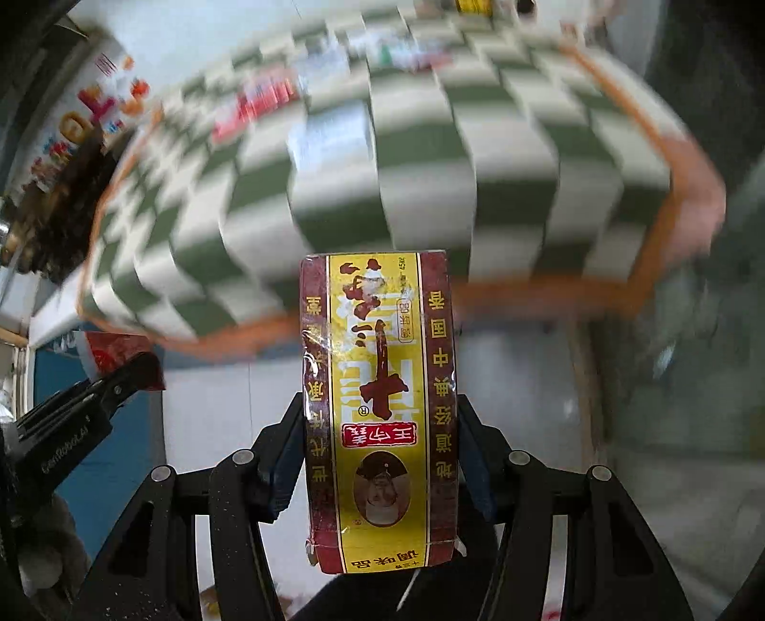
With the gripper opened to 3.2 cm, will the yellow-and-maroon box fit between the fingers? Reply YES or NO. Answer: NO
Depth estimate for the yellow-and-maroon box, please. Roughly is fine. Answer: Roughly 11 cm
